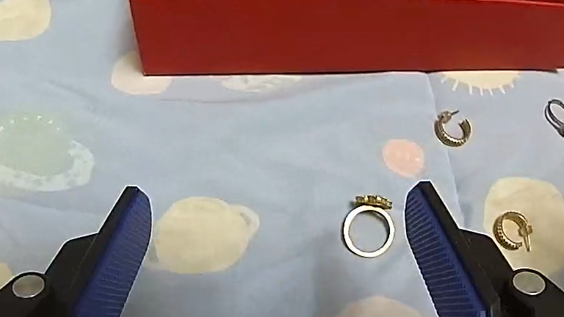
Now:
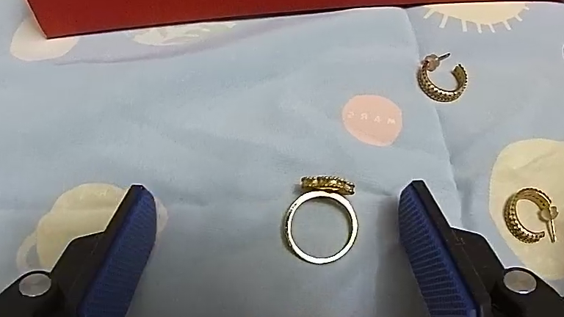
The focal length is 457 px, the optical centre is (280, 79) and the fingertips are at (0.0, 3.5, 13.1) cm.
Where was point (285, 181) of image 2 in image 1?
[343, 198]
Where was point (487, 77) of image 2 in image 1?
[485, 129]
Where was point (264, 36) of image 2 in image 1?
[324, 91]
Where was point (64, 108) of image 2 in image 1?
[170, 136]
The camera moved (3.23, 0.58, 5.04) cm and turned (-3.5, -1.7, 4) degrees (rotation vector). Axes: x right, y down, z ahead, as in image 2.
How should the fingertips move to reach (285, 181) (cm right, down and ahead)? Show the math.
Match in image 1: (343, 198)
Lens distortion: small
Without the rotation = (343, 198) rotated by (3.5, 1.7, -4) degrees = (363, 164)
Shift in x = 363 - 285 = 78 px
Pixels from centre = 363 - 280 = 83 px
Depth = (focal length * move right - pixels from centre * move ahead) / shift = (457 * 3.23 - 83 * 5.04) / 78 = (1476.11 - 418.32) / 78 = 1057.79 / 78 = 13.6 cm
Right of the camera = (x - centre x) * depth / focal length = (285 - 280) * 13.6 / 457 = 0.1 cm
Down from the camera = (y - centre y) * depth / focal length = (181 - 79) * 13.6 / 457 = 3.0 cm
Offset = (right, down, depth) - fingertips = (0.1, 3.0, 13.6) - (0.0, 3.5, 13.1) = (0.1, -0.5, 0.5) cm
Between the fingers? maybe
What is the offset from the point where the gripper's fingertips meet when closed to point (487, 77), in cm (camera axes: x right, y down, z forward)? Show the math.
Match in image 1: (485, 129)
Lens distortion: too large to triangulate
Depth ≈ 15.6 cm
Right of the camera ≈ 7.6 cm
Down from the camera ≈ -0.1 cm
Offset = (right, down, depth) - fingertips = (7.6, -0.1, 15.6) - (0.0, 3.5, 13.1) = (7.6, -3.6, 2.5) cm
Between the fingers? no
